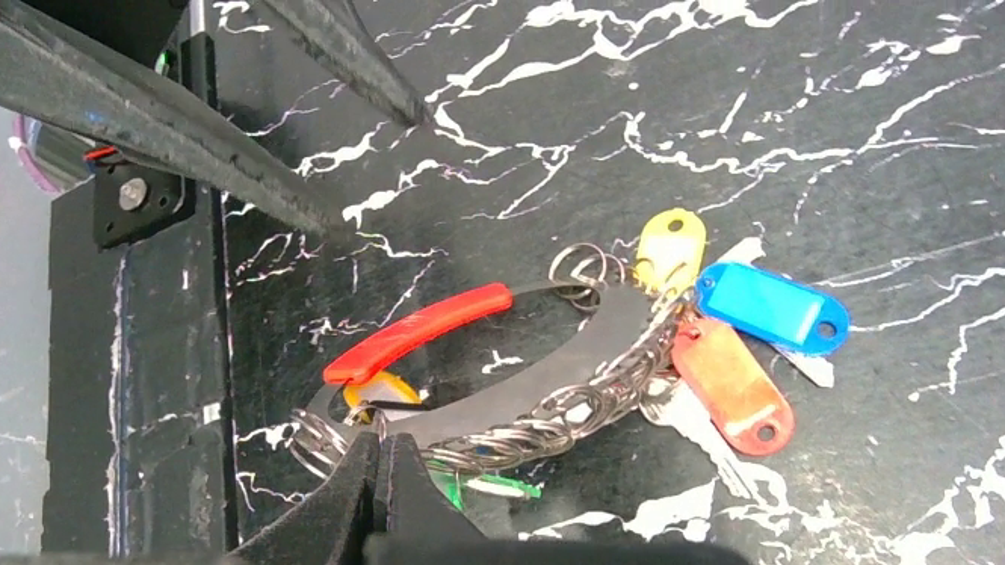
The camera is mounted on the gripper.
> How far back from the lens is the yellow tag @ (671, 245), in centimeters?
22.9
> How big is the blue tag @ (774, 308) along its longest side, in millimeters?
47
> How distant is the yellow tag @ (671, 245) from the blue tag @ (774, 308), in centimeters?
4.2
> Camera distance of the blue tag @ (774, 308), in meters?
0.203
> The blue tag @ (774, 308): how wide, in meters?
0.019
